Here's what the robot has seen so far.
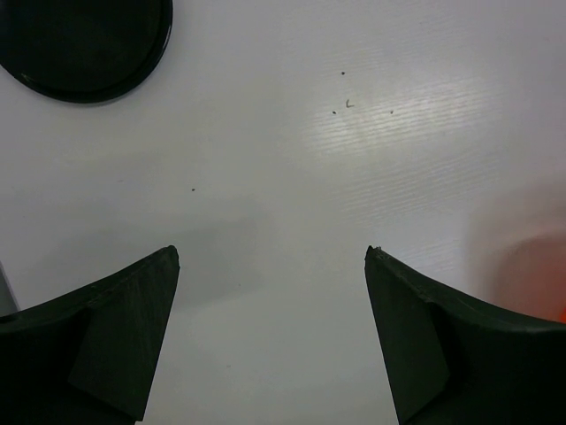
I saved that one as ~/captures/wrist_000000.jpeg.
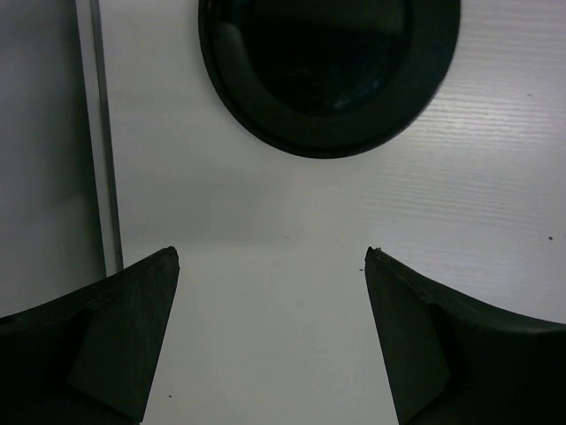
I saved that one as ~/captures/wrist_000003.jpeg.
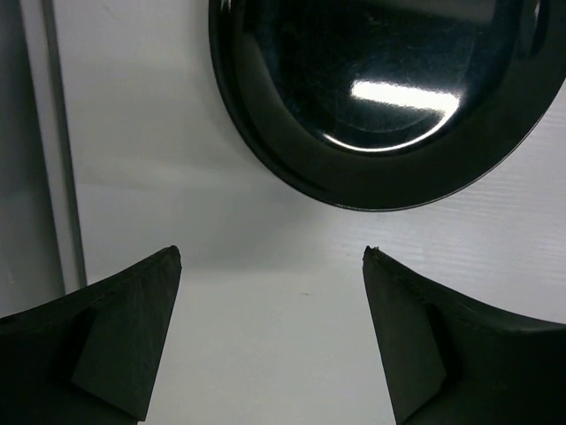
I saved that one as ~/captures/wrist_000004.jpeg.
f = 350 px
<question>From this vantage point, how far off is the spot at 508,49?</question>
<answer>14.6 centimeters</answer>
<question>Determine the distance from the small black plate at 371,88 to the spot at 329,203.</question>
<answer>5.4 centimeters</answer>
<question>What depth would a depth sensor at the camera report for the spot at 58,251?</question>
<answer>18.7 centimeters</answer>
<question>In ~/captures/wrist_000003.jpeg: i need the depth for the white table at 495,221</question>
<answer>25.4 centimeters</answer>
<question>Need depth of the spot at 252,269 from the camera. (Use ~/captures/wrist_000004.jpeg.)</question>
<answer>19.7 centimeters</answer>
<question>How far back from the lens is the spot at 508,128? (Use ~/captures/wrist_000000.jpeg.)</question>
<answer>32.4 centimeters</answer>
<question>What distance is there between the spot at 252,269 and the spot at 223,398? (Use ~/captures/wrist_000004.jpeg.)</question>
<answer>10.9 centimeters</answer>
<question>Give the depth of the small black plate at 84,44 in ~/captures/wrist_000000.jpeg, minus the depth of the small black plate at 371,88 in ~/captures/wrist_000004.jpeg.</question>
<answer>12.5 centimeters</answer>
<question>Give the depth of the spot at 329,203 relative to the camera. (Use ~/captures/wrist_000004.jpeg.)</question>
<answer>16.4 centimeters</answer>
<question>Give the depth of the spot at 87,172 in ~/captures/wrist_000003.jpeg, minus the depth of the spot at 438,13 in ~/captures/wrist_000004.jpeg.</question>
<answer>10.6 centimeters</answer>
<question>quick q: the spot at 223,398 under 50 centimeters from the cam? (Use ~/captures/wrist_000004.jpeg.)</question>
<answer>Yep</answer>
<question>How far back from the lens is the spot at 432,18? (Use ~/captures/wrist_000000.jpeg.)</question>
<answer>30.2 centimeters</answer>
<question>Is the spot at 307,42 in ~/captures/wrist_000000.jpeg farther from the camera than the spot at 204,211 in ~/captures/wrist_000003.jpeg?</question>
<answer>Yep</answer>
